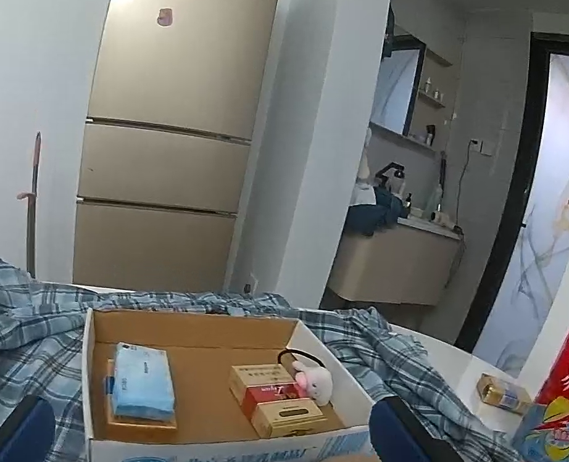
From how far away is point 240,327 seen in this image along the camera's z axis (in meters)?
0.408

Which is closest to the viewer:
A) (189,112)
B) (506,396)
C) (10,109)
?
(506,396)

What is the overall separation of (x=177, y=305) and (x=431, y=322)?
6.909ft

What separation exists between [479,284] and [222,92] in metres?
1.700

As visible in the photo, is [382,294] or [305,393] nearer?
[305,393]

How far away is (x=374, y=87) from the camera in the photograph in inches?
56.67

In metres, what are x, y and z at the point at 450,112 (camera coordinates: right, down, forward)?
(1.077, -0.776, 2.192)

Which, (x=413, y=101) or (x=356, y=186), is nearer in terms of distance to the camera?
(x=356, y=186)

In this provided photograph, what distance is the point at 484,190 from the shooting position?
1.993 meters

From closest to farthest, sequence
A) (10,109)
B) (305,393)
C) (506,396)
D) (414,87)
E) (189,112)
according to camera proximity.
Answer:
(305,393) < (506,396) < (189,112) < (10,109) < (414,87)

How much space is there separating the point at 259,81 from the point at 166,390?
43.41 inches

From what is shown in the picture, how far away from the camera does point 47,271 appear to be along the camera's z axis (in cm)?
146.8

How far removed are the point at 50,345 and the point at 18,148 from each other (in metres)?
1.395

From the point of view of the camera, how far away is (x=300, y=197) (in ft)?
4.716

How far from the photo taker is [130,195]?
1.092 m

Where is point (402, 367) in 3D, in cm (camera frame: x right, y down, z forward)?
(14.1, 15.1, 40.5)

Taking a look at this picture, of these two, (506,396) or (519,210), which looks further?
(519,210)

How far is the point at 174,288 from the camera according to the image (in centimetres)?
123.4

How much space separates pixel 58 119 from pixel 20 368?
4.629ft

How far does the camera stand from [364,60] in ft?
4.553

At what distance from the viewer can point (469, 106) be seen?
2106mm

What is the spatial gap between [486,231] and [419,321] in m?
0.726

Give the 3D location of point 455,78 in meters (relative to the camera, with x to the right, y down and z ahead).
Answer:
(1.130, -1.000, 2.135)
